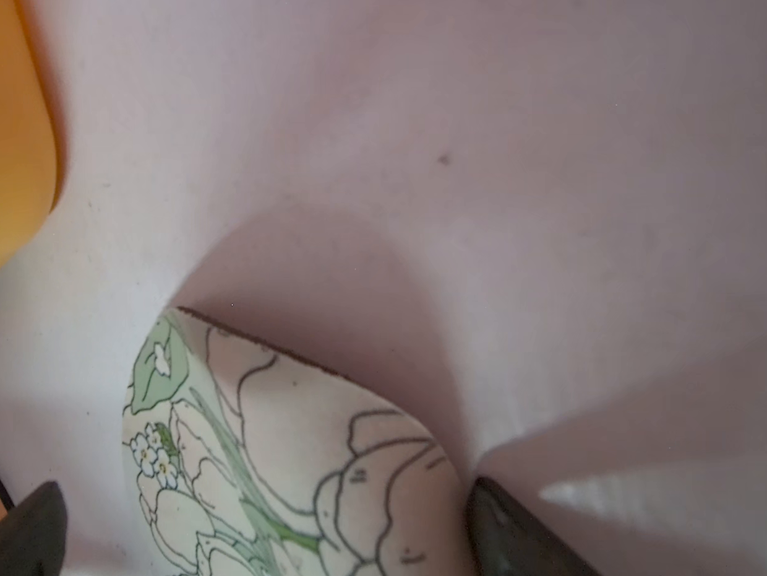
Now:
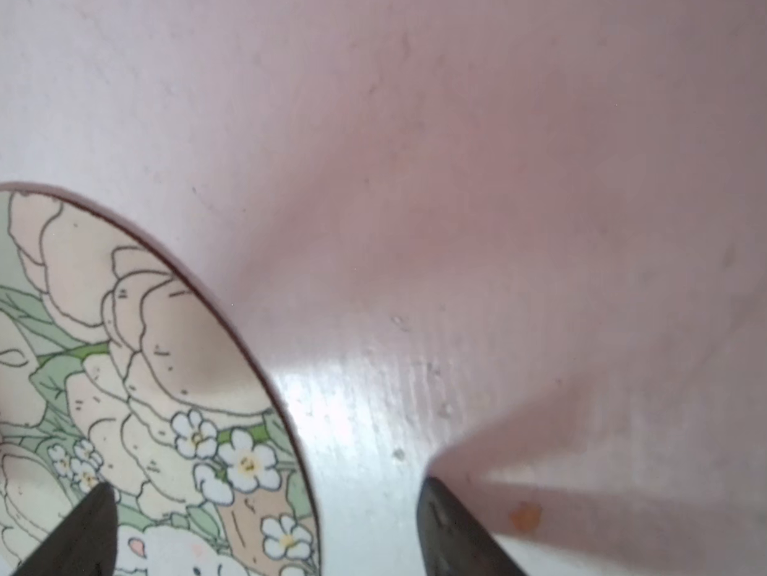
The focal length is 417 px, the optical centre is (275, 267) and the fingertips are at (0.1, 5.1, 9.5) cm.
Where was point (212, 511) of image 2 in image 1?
out of view
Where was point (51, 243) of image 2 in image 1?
[251, 398]
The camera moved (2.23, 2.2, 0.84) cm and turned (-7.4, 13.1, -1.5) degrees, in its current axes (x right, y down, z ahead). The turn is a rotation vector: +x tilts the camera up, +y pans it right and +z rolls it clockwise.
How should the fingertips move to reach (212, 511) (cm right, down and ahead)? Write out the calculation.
Same point in image 1: out of view, so can't triangulate
Estimated depth ≈ 12.5 cm
Right of the camera ≈ -1.9 cm
Down from the camera ≈ 6.8 cm
Offset = (right, down, depth) - fingertips = (-1.9, 6.8, 12.5) - (0.1, 5.1, 9.5) = (-2.0, 1.7, 3.0) cm
Is that point where the fingertips would close? no
